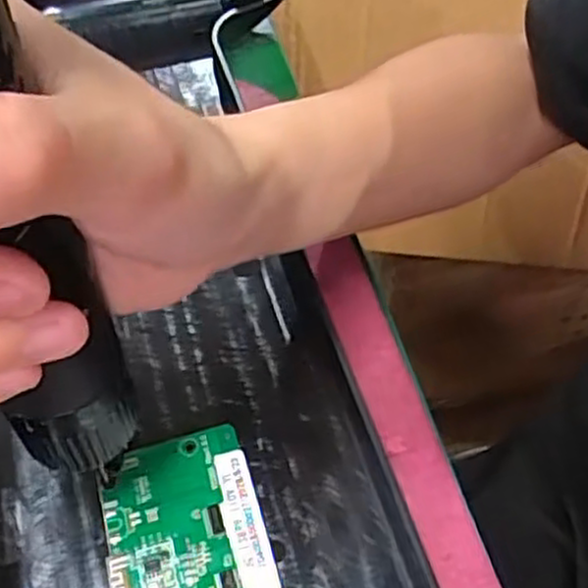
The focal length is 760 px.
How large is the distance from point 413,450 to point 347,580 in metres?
0.053

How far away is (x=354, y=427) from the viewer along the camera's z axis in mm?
274

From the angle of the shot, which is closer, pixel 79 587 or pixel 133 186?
pixel 133 186

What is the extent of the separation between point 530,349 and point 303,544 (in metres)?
0.583

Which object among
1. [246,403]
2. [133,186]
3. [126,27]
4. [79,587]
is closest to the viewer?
[133,186]

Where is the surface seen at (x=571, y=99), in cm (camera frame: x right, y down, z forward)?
(11.7, -8.2, 31.7)

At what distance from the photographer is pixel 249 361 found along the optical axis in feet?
0.948

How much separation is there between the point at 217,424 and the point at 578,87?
0.657ft

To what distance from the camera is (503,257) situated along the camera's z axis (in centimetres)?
57.5

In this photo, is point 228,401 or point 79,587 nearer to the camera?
point 79,587

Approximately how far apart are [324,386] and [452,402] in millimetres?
614

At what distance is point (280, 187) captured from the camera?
0.219 metres

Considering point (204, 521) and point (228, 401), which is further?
point (228, 401)

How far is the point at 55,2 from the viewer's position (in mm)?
407

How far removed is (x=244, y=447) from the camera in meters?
0.268

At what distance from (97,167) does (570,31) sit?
0.811 feet

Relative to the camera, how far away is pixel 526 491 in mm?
454

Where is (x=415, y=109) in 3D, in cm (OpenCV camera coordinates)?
(4.7, -7.1, 29.3)

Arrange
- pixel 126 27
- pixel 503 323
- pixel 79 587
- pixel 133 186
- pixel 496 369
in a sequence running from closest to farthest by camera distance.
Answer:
pixel 133 186 → pixel 79 587 → pixel 126 27 → pixel 503 323 → pixel 496 369

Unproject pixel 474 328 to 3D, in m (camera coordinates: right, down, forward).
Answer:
(0.173, 0.033, 0.724)

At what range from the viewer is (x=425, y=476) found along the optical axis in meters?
0.265

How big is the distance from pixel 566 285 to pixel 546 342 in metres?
0.099

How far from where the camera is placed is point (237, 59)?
404 millimetres
